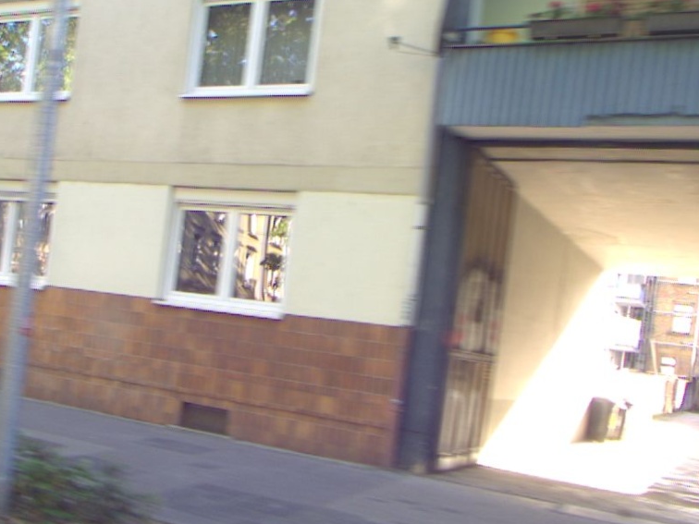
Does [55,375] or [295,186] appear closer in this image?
[295,186]

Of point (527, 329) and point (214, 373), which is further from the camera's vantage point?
point (527, 329)

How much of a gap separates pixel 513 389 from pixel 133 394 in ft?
19.1

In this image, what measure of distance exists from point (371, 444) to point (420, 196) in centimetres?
290

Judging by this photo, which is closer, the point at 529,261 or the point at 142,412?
the point at 142,412

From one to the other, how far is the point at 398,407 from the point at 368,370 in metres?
0.60

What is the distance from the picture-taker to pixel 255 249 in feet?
56.9

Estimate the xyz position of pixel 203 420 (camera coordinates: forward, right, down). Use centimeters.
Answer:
(1199, -195, 204)

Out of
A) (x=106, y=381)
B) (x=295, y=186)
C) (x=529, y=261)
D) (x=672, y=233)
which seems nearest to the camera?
(x=295, y=186)

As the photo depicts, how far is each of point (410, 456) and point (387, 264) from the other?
2209 millimetres

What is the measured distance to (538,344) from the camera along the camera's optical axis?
15.7 metres

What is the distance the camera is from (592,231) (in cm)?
1630

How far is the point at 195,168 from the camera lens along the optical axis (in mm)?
12367

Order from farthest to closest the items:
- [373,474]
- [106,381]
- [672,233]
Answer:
[672,233] > [106,381] > [373,474]

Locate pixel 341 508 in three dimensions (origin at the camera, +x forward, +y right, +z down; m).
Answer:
(8.24, -0.07, 2.16)

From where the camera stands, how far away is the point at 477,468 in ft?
41.0

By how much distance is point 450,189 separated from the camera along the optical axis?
35.9ft

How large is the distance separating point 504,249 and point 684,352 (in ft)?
187

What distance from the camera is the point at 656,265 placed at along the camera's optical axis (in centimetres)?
1964

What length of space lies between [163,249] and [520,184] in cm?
495

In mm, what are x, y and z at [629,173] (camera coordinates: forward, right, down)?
(11671, 3291, -988)

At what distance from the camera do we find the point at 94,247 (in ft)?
42.3

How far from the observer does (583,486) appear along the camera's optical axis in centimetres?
1225
